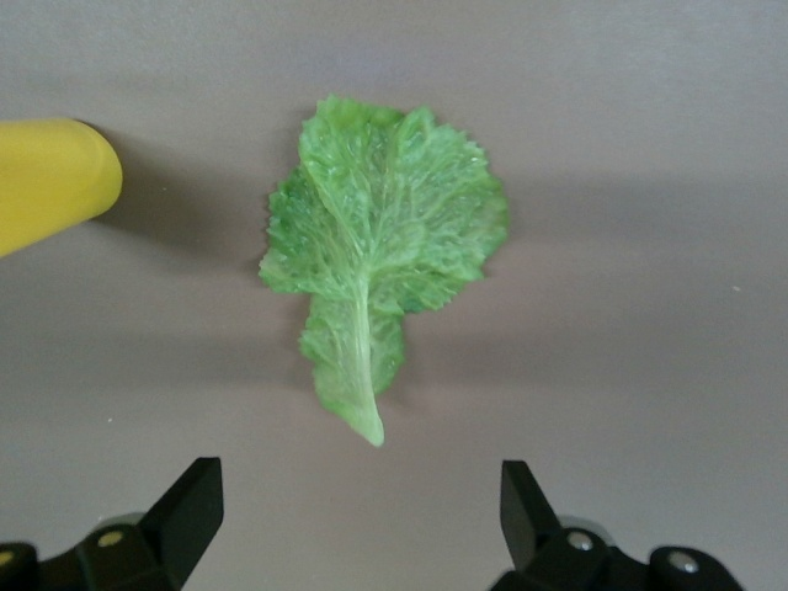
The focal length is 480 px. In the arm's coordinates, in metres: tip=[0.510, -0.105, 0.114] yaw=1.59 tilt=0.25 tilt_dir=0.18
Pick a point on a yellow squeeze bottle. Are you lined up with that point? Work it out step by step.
Yellow squeeze bottle: at (62, 175)
Going straight down, the gripper lands at: (366, 350)
Error right in the picture: about -0.119 m
Error up in the picture: about 0.094 m
Picture right, in the arm's axes = (cos(yaw), sin(yaw)) = (cos(1.59), sin(1.59)) = (-0.019, 1.000)
Picture up, in the arm's axes = (-sin(yaw), cos(yaw)) = (-1.000, -0.019)
Move = error right * picture right + error up * picture up = -0.119 * (-0.019, 1.000) + 0.094 * (-1.000, -0.019) = (-0.092, -0.121) m
Target = tip + move = (0.510, -0.105) + (-0.092, -0.121) = (0.418, -0.226) m
Length of the move = sqrt((-0.092)^2 + (-0.121)^2) = 0.152 m
Lined up (within 0.02 m)? 0.152 >= 0.02, so no
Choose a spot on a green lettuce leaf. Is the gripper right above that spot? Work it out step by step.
Green lettuce leaf: at (389, 216)
Going straight down, the gripper lands at: (366, 350)
Error right in the picture: about 0.013 m
Error up in the picture: about 0.068 m
Picture right, in the arm's axes = (cos(yaw), sin(yaw)) = (cos(1.59), sin(1.59)) = (-0.019, 1.000)
Picture up, in the arm's axes = (-sin(yaw), cos(yaw)) = (-1.000, -0.019)
Move = error right * picture right + error up * picture up = 0.013 * (-0.019, 1.000) + 0.068 * (-1.000, -0.019) = (-0.068, 0.012) m
Target = tip + move = (0.510, -0.105) + (-0.068, 0.012) = (0.442, -0.093) m
Length of the move = sqrt((-0.068)^2 + 0.012^2) = 0.069 m
Lined up (within 0.02 m)? 0.069 >= 0.02, so no
